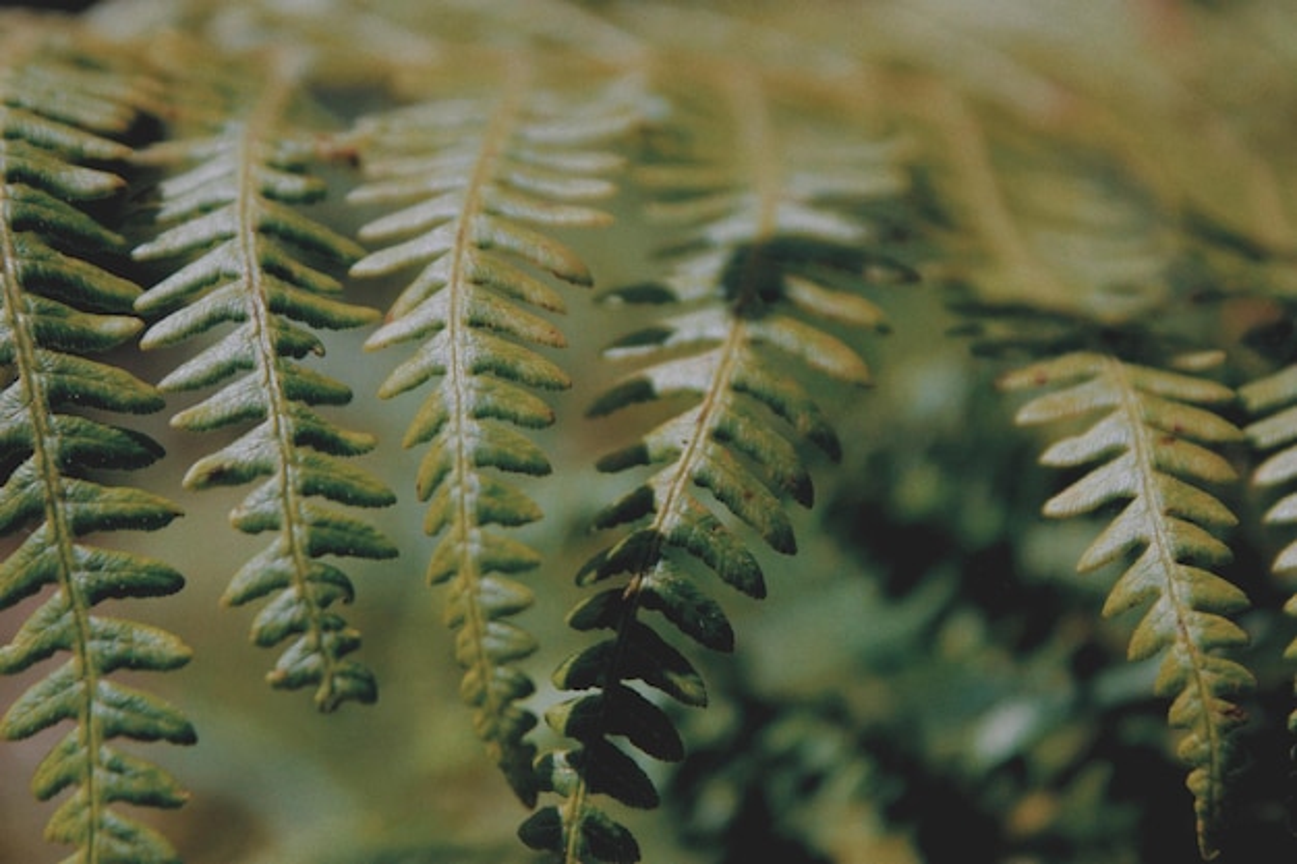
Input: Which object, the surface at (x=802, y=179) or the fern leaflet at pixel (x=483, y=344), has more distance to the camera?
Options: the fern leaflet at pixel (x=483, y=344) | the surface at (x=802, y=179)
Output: the surface at (x=802, y=179)
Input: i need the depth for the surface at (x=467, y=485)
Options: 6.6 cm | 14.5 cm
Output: 14.5 cm
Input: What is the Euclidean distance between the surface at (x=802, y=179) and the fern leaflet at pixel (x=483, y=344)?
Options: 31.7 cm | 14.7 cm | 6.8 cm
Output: 6.8 cm
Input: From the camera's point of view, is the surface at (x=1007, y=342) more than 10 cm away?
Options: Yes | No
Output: Yes
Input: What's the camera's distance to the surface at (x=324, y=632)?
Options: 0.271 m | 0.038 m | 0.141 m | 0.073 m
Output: 0.141 m
